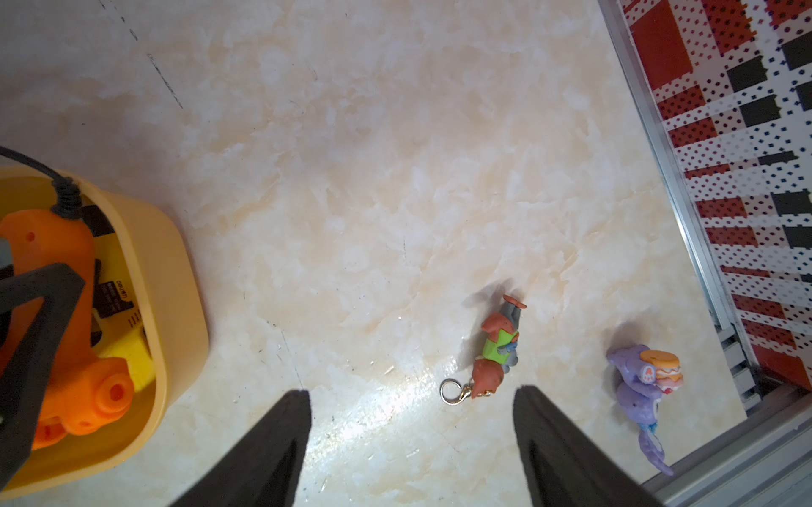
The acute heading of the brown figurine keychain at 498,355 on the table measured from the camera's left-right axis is 64°.
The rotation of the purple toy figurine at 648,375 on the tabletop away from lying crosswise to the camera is 82°.
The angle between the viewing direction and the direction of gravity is 7°.
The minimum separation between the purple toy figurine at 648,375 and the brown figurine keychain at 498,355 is 0.09 metres.
